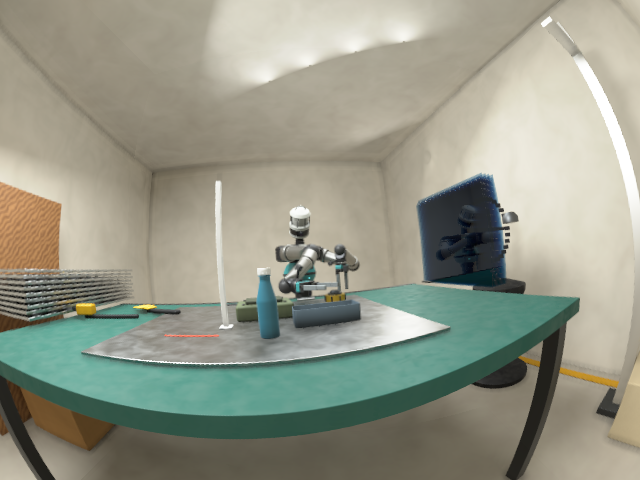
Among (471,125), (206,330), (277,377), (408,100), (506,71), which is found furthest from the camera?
(408,100)

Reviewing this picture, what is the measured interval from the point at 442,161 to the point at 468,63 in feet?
3.808

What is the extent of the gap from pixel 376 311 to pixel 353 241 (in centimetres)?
301.7

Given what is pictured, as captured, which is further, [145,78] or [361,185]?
[361,185]

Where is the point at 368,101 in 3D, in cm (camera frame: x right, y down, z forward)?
(51.1, -145.9, 226.2)

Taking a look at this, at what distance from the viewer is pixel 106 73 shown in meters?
1.121

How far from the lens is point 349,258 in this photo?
1490 millimetres

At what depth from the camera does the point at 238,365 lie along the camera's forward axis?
1.356 ft

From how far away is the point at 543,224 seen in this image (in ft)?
4.186

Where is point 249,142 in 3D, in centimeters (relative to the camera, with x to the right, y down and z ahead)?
(-92.9, -128.5, 296.1)

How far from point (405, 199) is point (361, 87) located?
70.57 inches

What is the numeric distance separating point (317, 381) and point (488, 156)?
2297 millimetres

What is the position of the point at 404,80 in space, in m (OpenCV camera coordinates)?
(0.802, -1.515, 1.887)

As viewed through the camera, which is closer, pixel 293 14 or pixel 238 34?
pixel 293 14

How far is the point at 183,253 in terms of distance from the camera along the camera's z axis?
10.776ft

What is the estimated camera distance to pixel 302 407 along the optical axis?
276 mm

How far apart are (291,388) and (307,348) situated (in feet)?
0.530

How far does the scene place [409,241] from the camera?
130.69 inches

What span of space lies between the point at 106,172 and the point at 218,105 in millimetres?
1591

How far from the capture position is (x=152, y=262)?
3169mm

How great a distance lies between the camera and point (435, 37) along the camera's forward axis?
4.228ft

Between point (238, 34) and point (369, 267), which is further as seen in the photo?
point (369, 267)

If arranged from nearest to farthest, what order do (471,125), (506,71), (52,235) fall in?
(52,235), (506,71), (471,125)
